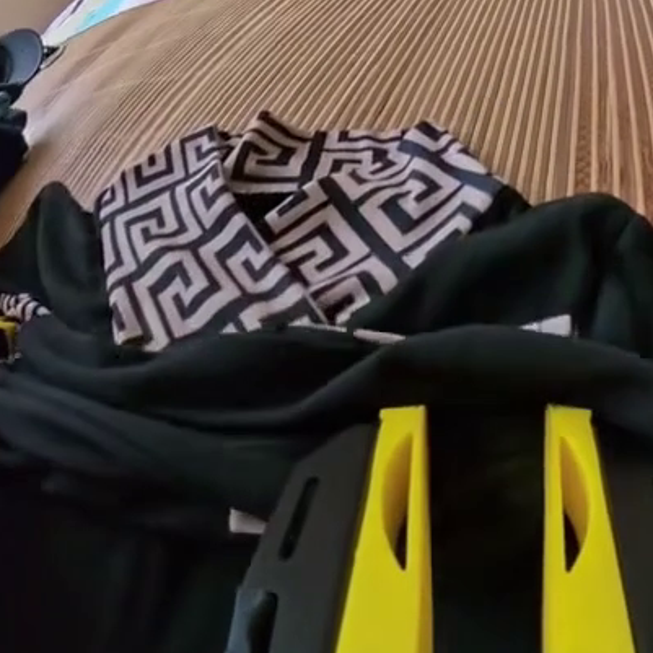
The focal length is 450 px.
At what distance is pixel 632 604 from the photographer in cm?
5.1

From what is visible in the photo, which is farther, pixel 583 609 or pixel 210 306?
pixel 210 306

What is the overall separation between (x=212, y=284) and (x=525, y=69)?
0.902 feet

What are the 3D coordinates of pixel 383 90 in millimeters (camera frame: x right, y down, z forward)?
(31, -176, 325)

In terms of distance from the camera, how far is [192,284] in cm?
24.6

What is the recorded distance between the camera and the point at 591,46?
316 mm

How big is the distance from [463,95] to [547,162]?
0.094 m

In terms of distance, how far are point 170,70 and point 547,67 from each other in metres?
0.368

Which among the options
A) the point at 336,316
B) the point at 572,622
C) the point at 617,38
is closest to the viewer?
the point at 572,622

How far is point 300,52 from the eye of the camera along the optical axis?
395 millimetres

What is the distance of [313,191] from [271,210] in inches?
1.01

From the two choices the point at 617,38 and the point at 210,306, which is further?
the point at 617,38

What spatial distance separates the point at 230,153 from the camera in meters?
0.297

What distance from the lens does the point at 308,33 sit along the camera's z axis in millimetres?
418

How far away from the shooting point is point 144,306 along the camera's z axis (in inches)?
9.68

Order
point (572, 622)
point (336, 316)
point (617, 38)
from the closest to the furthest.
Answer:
point (572, 622) → point (336, 316) → point (617, 38)

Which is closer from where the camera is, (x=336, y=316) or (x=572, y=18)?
(x=336, y=316)

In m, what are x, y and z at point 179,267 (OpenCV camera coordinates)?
(-0.081, -0.033, 0.255)

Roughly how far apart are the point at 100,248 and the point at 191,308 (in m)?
0.104

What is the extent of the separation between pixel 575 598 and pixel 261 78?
42.6 cm

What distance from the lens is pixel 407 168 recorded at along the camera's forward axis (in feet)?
0.835

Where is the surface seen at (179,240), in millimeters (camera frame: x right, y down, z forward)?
(-86, -51, 267)

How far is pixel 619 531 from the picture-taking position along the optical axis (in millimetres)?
64
